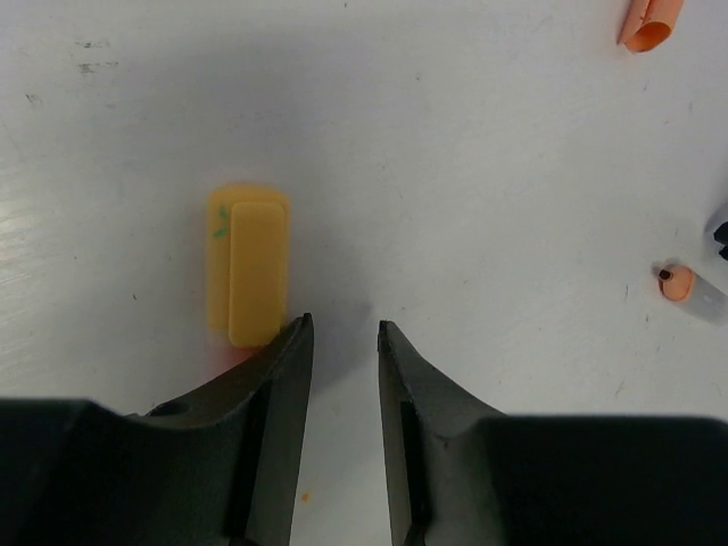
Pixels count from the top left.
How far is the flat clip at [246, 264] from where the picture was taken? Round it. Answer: 12 cm
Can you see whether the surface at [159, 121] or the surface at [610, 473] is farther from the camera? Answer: the surface at [159, 121]
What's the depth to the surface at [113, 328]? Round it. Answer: 12 cm
